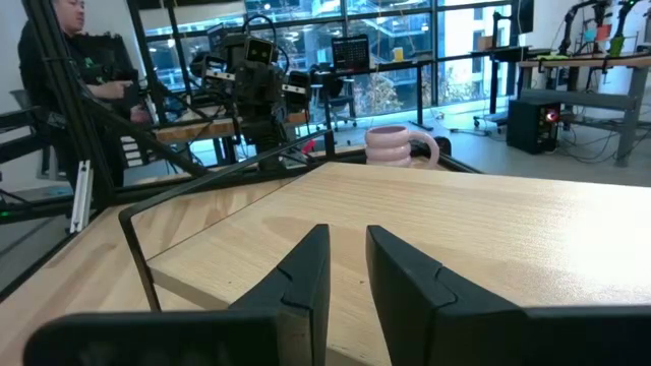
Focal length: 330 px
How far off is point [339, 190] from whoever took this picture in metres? 0.26 meters
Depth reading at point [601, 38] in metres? 2.99 meters
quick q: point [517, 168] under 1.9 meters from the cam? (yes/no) no
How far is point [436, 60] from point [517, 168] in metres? 2.11 meters
